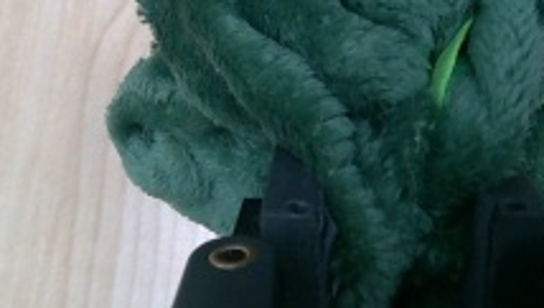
Measured from the camera, the green plush toy near (359, 49) is 7.2 cm away.
By my estimate, the surface at (512, 19) is 7.4 cm from the camera.
The scene depth at the surface at (222, 286) is 6.6 cm.
The surface at (6, 151) is at a depth of 26.1 cm.
